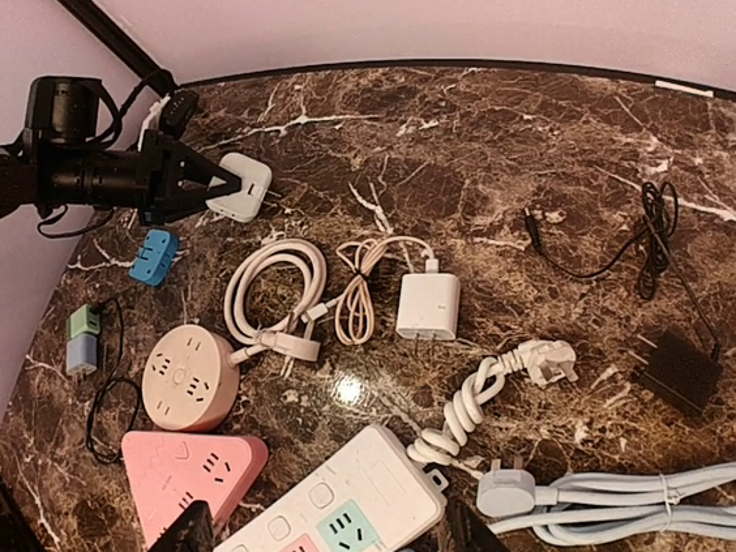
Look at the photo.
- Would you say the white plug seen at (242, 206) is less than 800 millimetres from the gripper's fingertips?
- yes
